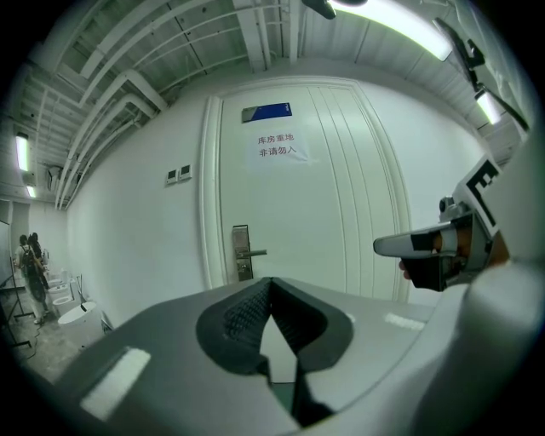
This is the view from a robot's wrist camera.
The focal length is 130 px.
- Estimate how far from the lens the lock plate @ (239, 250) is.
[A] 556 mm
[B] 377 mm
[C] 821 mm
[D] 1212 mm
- A
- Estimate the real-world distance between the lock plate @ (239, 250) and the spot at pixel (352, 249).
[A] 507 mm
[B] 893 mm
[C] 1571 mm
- A
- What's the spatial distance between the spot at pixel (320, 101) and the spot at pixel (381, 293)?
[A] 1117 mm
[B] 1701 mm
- A
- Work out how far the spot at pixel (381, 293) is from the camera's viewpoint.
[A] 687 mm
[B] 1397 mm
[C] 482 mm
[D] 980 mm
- C
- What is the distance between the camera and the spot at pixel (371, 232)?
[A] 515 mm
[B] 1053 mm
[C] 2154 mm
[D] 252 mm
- A
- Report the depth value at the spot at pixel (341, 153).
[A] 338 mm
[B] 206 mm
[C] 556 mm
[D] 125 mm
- C
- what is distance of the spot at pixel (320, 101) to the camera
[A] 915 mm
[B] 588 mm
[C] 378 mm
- B
